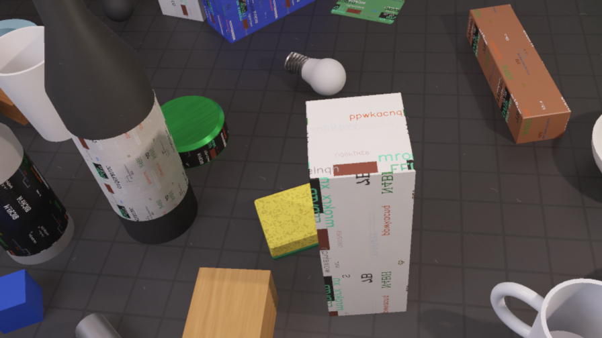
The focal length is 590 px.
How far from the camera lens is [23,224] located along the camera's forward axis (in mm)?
534

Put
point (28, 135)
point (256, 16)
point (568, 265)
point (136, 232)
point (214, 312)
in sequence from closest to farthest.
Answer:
1. point (214, 312)
2. point (568, 265)
3. point (136, 232)
4. point (28, 135)
5. point (256, 16)

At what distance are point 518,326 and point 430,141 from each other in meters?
0.226

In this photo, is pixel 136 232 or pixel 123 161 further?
pixel 136 232

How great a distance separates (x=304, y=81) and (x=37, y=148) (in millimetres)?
318

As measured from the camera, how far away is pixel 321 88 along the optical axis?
66.3cm

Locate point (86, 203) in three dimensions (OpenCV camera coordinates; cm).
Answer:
(-22.5, 3.6, 62.0)

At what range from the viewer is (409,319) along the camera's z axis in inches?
19.66

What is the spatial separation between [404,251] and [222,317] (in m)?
0.152

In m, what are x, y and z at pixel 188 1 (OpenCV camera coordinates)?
(-0.150, -0.224, 0.789)

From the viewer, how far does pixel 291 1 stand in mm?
787

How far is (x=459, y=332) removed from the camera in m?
0.487

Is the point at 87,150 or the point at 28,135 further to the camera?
the point at 28,135

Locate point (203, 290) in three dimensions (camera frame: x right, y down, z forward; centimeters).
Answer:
(-8.0, 9.9, 48.2)

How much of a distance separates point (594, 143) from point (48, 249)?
52.4 centimetres

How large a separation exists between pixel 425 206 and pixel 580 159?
16.5 centimetres

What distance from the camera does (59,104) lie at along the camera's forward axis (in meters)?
0.440

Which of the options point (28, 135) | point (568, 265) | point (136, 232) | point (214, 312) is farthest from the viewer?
point (28, 135)

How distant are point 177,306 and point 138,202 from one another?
100mm

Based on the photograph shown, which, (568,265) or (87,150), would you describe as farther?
(568,265)

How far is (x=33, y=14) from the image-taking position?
2.834 feet

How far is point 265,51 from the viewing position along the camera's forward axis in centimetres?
75.1

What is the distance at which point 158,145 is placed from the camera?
1.636 feet
